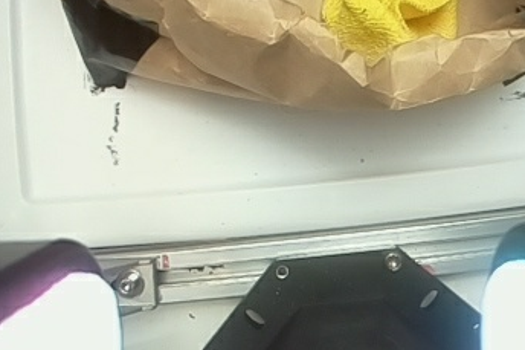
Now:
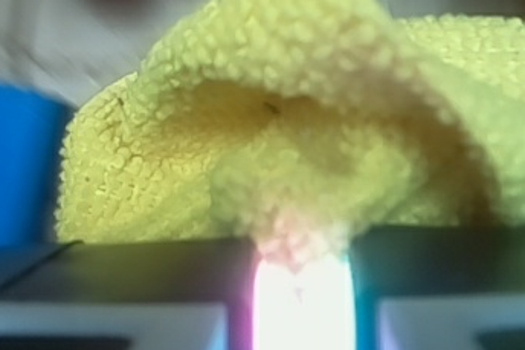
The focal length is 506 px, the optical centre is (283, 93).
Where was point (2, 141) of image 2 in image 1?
out of view
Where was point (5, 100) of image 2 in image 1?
out of view
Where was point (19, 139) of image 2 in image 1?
out of view
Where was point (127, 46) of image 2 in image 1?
out of view
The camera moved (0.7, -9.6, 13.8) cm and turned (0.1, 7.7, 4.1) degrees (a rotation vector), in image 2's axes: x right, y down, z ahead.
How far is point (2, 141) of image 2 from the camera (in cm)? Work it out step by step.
In image 1: out of view, so can't triangulate
Depth: about 12.5 cm
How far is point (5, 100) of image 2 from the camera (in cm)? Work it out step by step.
In image 1: out of view, so can't triangulate
Depth: about 12.6 cm
